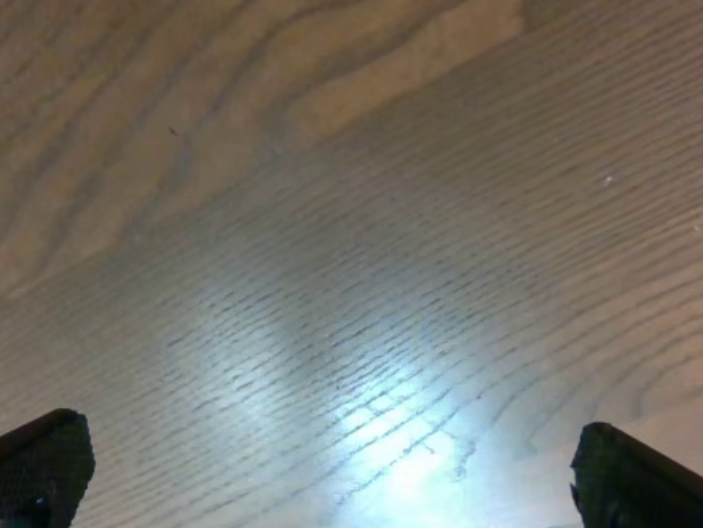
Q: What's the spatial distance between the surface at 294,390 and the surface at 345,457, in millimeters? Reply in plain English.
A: Going straight from the surface at 294,390 to the surface at 345,457 covers 45 millimeters.
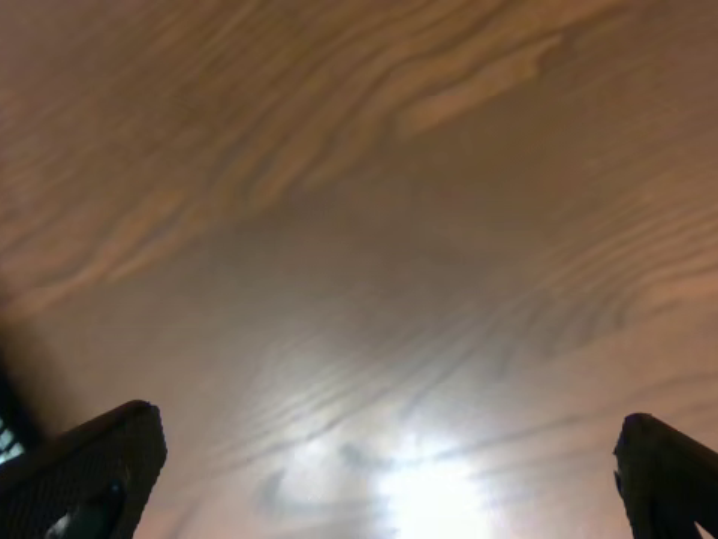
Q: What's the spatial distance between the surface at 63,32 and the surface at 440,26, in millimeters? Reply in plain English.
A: Going straight from the surface at 63,32 to the surface at 440,26 covers 241 millimeters.
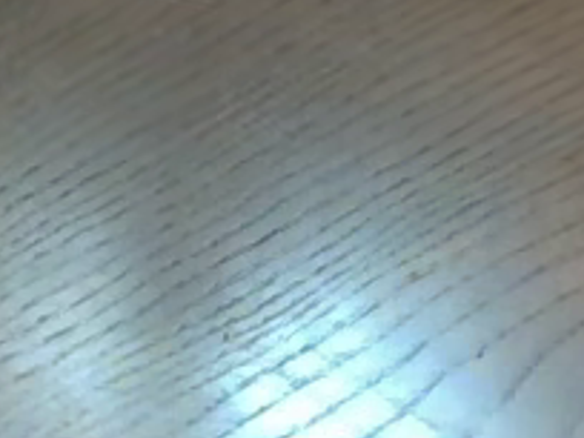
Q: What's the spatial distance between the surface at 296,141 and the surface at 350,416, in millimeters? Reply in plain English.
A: Going straight from the surface at 296,141 to the surface at 350,416 covers 80 millimeters.
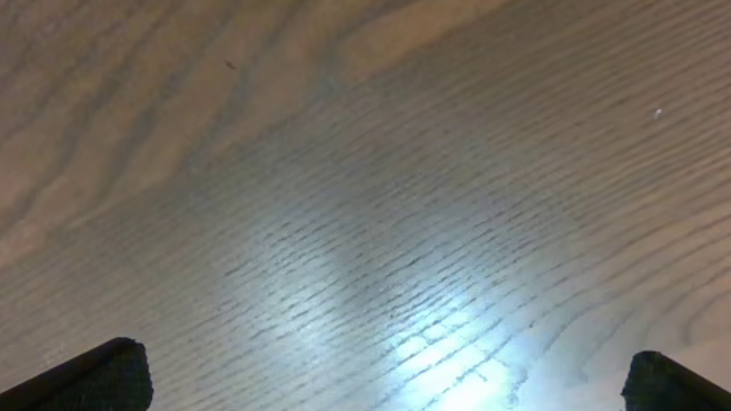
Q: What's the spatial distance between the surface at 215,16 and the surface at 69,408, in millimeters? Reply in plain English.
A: Going straight from the surface at 215,16 to the surface at 69,408 covers 166 millimeters.
